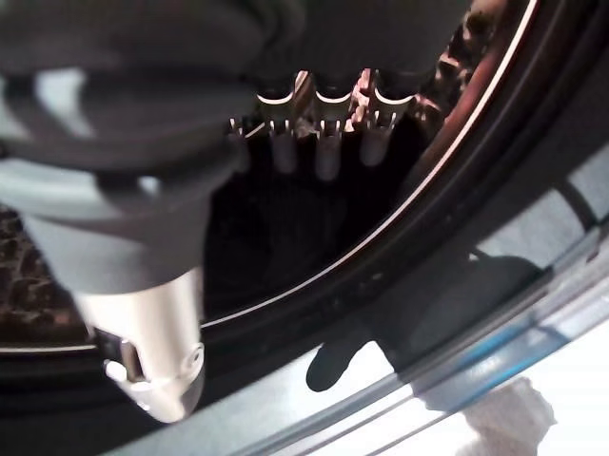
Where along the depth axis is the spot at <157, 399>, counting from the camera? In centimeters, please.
Roughly 8.2 centimeters from the viewpoint.
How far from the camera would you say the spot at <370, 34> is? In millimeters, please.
It's about 64 millimeters away.
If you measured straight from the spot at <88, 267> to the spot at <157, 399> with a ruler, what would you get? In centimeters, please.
Roughly 4.7 centimeters in a straight line.
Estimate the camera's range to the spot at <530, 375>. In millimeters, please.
146 millimeters from the camera.
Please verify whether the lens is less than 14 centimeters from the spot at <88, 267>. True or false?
True.
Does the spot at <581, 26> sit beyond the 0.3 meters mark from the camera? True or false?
False.
